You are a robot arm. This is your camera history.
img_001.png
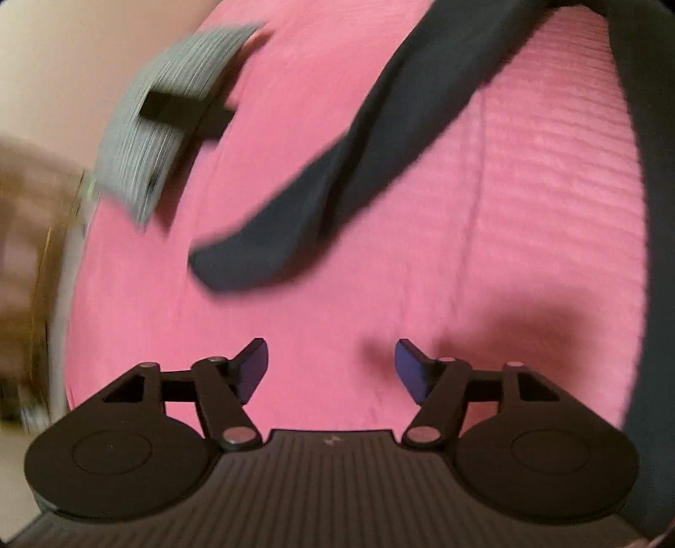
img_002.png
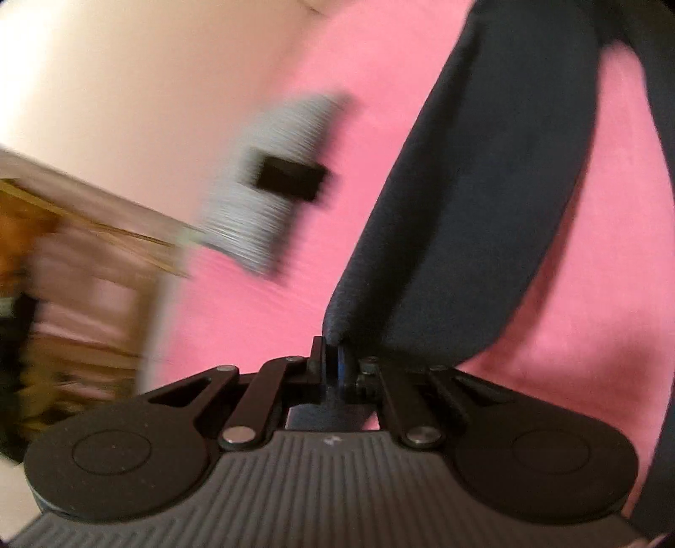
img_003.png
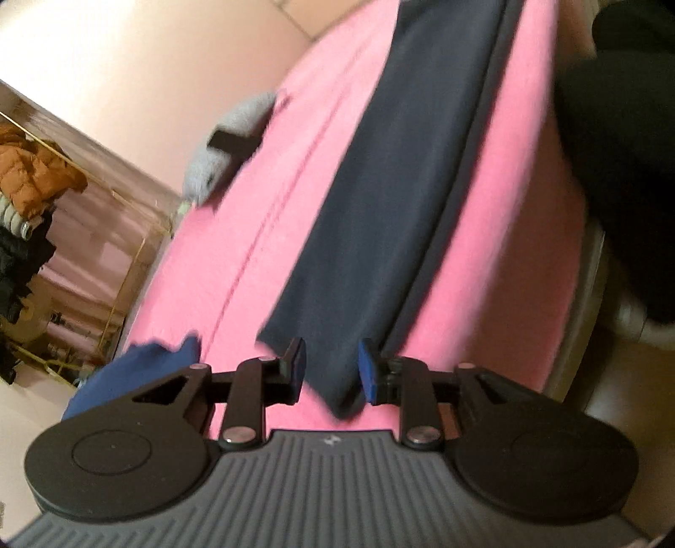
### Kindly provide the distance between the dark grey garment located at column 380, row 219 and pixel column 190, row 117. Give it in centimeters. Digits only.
134.1

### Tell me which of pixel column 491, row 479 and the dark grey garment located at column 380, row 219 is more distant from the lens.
dark grey garment located at column 380, row 219

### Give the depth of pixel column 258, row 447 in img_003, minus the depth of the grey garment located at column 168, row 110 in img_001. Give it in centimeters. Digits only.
-32.8

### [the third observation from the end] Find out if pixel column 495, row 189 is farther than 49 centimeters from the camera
no

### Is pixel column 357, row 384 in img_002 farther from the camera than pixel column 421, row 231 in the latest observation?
no

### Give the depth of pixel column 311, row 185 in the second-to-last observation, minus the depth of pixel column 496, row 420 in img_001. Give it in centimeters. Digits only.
48.2

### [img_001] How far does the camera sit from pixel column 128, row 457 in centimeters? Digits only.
4.5

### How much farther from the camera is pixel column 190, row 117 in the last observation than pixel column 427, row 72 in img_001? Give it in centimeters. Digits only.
92.7

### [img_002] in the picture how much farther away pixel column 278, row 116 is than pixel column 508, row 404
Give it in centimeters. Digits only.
50.5

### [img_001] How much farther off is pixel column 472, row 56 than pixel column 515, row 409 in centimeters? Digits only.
16.2

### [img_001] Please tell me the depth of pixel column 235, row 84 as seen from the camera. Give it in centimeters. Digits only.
47.5

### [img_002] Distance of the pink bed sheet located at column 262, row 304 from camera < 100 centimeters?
yes

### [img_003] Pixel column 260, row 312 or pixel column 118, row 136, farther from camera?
pixel column 118, row 136

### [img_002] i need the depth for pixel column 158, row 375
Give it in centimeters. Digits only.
119.1

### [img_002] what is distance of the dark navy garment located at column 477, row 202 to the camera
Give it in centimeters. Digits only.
22.5

